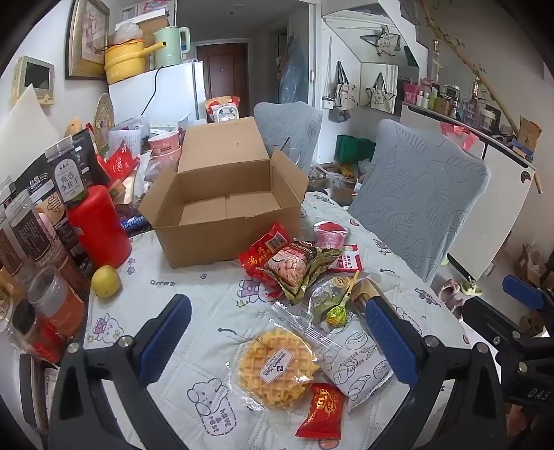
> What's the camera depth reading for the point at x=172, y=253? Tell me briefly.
Seen from the camera, the point at x=172, y=253 lies at a depth of 31.7 cm.
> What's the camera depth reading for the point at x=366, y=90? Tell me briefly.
Seen from the camera, the point at x=366, y=90 lies at a depth of 181.8 cm.
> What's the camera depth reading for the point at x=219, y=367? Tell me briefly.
Seen from the camera, the point at x=219, y=367 lies at a depth of 21.4 cm.
